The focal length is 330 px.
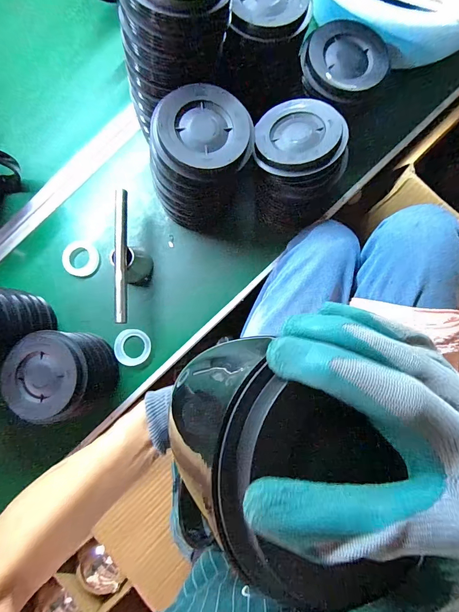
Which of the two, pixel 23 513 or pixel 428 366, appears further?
pixel 23 513

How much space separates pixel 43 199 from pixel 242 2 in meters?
0.438

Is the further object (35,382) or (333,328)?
(35,382)

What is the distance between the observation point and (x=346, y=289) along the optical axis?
458 mm

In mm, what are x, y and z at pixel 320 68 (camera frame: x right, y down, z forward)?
(121, -316, 433)

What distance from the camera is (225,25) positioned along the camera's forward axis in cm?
39.5

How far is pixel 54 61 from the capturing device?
625 millimetres

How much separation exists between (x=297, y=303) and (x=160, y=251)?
0.807 ft

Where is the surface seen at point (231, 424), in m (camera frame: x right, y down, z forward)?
(0.001, 0.051, 0.139)

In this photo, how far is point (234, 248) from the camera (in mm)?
552

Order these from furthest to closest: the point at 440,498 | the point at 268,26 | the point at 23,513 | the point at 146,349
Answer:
the point at 146,349
the point at 268,26
the point at 23,513
the point at 440,498

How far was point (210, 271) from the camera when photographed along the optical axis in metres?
0.557

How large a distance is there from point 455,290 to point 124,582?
697 millimetres

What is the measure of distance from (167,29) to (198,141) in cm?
12.7

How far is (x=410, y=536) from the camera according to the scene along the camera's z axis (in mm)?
119

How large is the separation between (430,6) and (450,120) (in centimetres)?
16.7

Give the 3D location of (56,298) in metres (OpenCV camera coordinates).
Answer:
(-0.293, -0.013, 0.550)

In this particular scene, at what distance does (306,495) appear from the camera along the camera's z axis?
0.406 feet

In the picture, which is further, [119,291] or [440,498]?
[119,291]

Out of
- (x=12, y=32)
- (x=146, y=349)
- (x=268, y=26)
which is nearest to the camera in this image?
(x=268, y=26)

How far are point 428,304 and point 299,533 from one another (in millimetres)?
345

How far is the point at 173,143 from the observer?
0.378 m

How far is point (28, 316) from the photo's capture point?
487mm
